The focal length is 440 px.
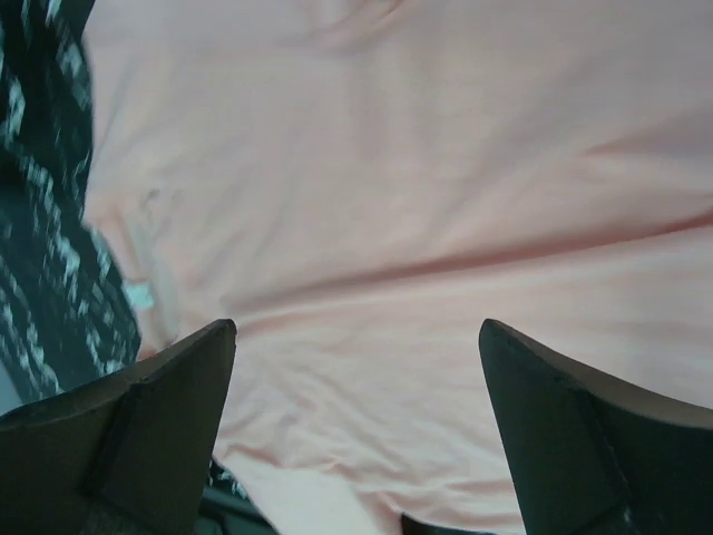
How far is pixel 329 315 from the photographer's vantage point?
339 mm

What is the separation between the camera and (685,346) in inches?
9.67

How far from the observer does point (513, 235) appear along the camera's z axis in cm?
25.8

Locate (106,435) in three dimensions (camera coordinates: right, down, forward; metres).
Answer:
(-0.044, 0.028, 0.074)

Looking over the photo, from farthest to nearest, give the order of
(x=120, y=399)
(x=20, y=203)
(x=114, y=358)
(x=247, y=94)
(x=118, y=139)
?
1. (x=114, y=358)
2. (x=20, y=203)
3. (x=118, y=139)
4. (x=247, y=94)
5. (x=120, y=399)

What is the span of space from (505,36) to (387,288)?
167mm

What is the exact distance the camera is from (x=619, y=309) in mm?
251

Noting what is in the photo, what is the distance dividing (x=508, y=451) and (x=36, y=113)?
44.7 cm

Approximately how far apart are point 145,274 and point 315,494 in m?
0.278

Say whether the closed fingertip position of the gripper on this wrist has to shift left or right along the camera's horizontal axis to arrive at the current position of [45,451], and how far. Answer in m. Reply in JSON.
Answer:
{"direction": "left", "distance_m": 0.042}

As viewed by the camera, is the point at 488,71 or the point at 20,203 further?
the point at 20,203

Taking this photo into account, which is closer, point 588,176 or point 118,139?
point 588,176

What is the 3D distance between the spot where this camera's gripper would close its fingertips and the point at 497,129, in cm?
15.1

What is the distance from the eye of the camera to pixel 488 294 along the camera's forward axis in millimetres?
280

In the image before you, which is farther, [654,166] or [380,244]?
[380,244]

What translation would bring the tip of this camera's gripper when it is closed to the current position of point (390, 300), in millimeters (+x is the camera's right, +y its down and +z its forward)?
(23, 1, 161)

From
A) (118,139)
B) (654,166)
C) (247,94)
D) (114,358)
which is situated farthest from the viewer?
(114,358)

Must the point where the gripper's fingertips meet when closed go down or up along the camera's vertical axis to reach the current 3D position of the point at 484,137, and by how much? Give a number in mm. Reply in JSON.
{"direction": "up", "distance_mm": 94}

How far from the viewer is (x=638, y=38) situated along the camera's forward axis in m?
0.198

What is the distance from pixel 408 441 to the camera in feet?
1.191

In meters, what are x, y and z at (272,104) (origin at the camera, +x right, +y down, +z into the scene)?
(-0.058, -0.109, 0.282)

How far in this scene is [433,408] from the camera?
1.105ft

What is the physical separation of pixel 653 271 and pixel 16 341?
69.9 cm

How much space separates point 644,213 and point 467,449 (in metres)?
0.216

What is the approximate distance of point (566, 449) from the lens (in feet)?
0.285

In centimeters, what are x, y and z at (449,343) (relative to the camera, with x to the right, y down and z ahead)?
(6.2, 5.0, 30.7)

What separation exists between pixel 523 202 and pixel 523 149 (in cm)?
2.9
